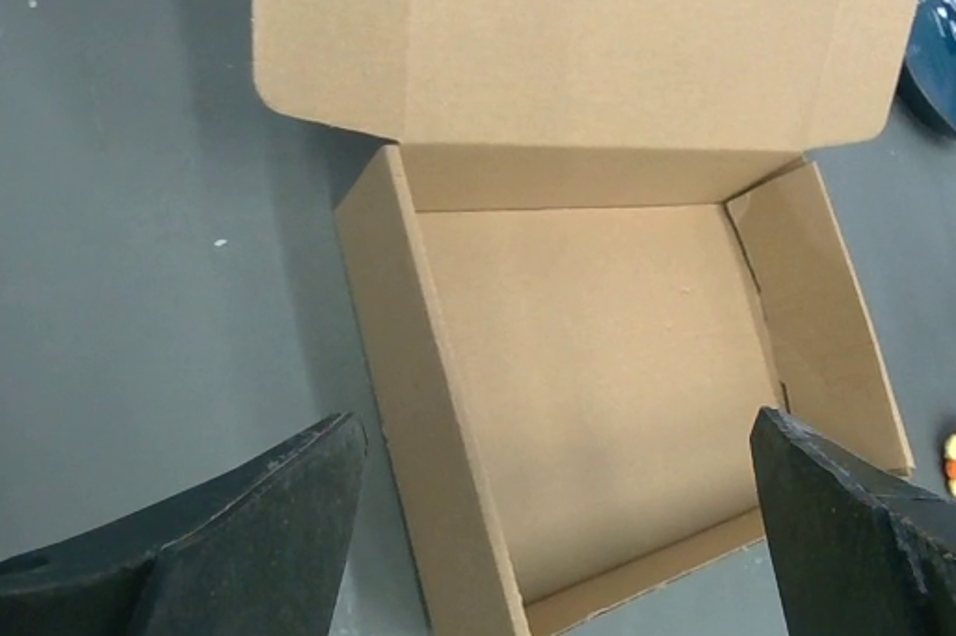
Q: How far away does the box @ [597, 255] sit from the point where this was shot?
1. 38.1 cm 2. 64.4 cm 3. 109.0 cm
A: 1.
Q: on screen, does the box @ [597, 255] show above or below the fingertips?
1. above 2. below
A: 1.
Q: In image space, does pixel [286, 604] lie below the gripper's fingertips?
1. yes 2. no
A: 1.
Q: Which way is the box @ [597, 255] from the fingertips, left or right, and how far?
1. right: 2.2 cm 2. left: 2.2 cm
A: 1.
